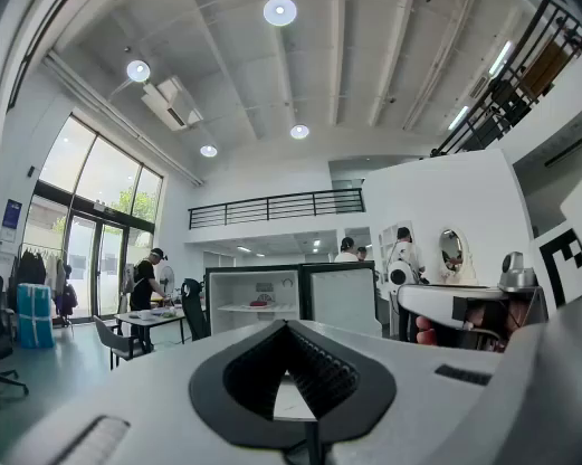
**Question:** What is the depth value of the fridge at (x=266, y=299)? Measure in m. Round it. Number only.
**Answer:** 0.79

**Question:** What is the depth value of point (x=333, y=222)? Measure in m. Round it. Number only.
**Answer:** 4.90

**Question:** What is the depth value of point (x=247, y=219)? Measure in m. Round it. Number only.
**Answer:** 5.23

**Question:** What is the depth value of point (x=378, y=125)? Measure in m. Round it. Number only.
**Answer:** 5.01

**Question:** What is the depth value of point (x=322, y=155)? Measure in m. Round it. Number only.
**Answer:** 5.28

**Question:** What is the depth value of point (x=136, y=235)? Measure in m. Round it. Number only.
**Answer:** 3.53

